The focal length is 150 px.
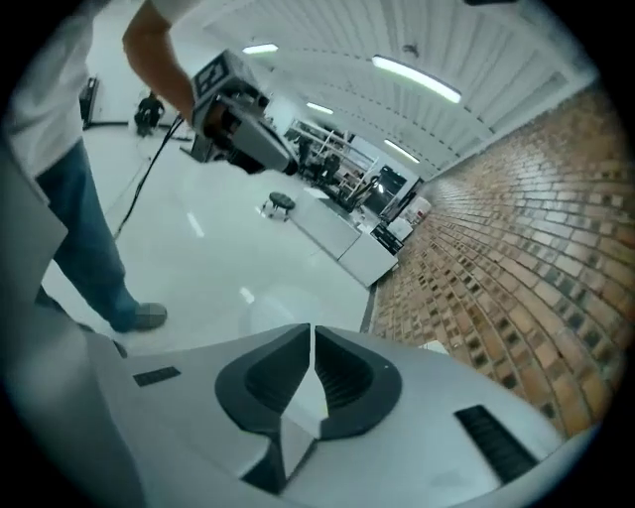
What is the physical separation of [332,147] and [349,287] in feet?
16.669

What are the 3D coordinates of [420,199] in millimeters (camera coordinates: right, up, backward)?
(1644, 774, -1921)

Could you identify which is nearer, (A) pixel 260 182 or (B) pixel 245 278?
(B) pixel 245 278

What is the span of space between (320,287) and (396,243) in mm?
952

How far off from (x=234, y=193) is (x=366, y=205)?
4748mm

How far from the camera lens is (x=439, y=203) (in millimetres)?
1731

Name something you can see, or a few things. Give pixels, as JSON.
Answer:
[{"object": "ribbed ceiling", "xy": [486, 45]}]

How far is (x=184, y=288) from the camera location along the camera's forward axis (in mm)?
662

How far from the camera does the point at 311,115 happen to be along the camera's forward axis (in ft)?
15.025

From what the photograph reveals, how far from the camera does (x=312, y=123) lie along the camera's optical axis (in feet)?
15.294

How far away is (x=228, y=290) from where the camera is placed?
32.49 inches

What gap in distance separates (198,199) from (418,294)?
6.793 feet

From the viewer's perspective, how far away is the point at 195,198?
1.223 meters

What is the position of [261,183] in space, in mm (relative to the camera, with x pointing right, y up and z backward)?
(-886, 1184, -2409)

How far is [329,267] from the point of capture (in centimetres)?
164.3

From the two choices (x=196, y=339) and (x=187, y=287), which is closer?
(x=196, y=339)

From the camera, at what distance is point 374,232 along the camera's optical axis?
157.8cm

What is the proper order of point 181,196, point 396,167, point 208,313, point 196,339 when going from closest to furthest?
point 196,339 → point 208,313 → point 181,196 → point 396,167
